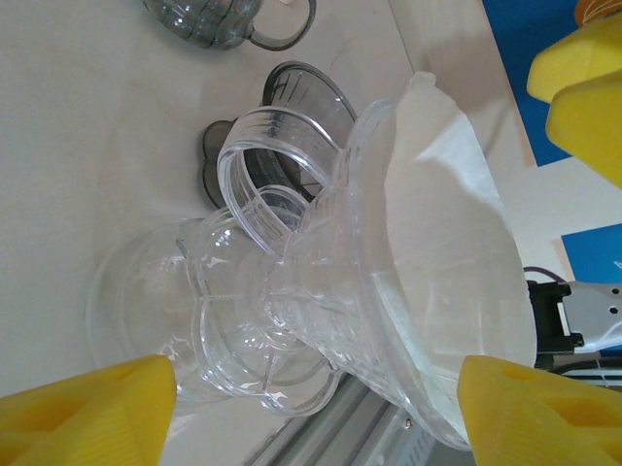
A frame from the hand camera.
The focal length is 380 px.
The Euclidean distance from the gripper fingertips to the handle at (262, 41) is 30 centimetres.
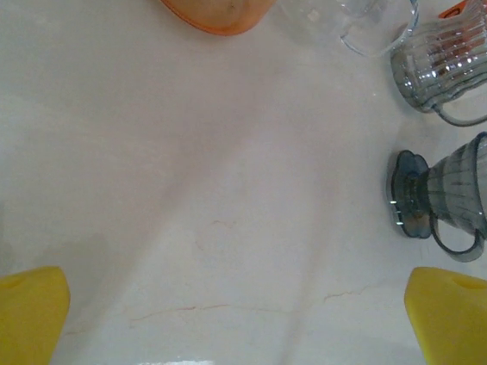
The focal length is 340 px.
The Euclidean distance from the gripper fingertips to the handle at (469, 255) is 27 centimetres.
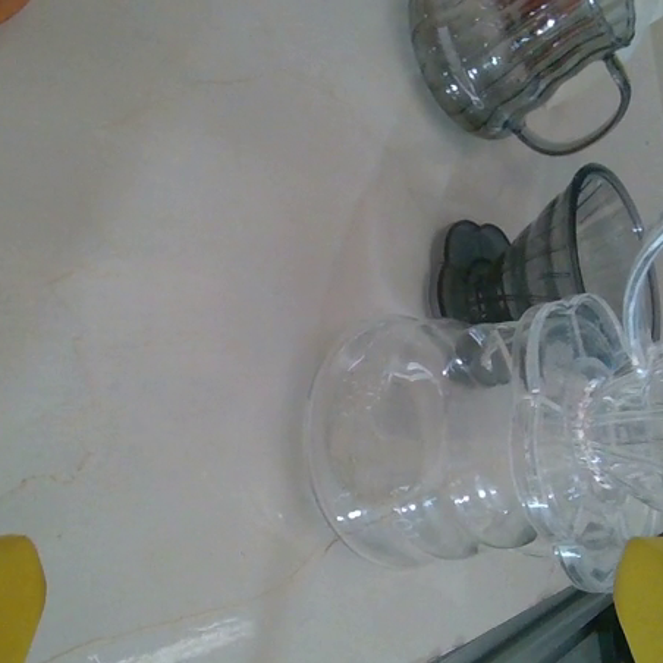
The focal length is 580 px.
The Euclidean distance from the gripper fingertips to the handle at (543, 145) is 35 centimetres.
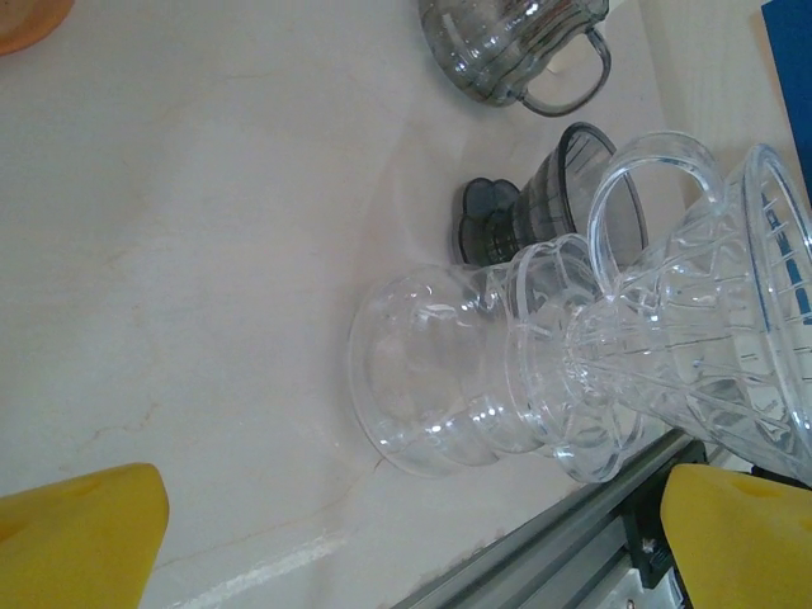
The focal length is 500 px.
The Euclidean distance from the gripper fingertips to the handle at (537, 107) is 34 centimetres.
